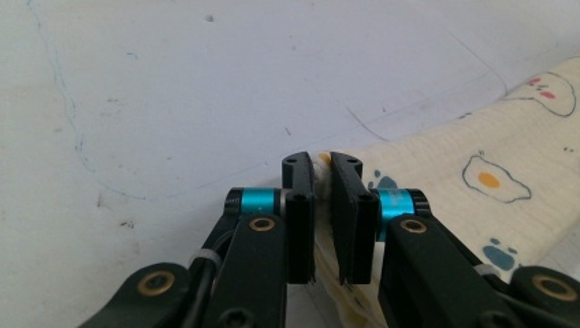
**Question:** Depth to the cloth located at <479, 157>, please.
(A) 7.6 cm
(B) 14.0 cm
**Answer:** B

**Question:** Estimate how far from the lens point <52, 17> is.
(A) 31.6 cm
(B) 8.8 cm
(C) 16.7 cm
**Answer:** C

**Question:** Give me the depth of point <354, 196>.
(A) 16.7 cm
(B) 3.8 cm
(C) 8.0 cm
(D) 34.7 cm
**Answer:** C

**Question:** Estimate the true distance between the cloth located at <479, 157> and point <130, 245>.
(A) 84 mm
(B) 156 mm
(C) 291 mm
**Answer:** B

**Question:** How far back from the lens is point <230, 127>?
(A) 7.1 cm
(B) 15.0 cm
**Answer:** B

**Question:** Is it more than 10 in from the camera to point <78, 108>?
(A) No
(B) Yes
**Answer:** A

